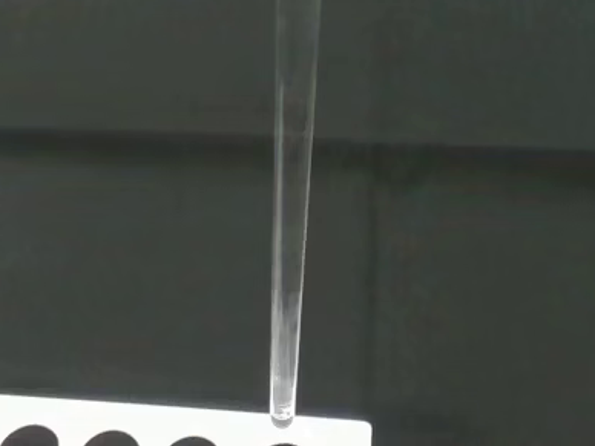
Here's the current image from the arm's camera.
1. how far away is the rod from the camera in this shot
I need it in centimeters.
53.8
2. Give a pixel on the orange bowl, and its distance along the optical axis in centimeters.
can't see any orange bowl
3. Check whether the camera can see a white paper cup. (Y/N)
N
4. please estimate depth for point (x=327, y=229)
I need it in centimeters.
50.3
